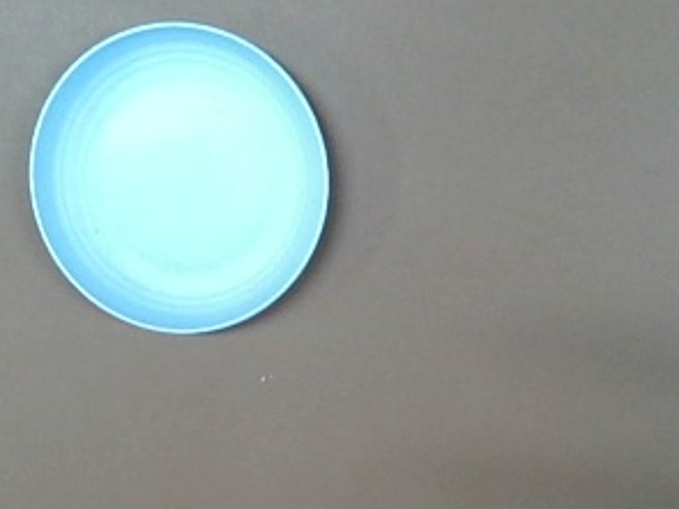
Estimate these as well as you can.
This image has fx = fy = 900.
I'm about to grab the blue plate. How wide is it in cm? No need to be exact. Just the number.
20
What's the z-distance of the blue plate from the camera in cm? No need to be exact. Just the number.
60
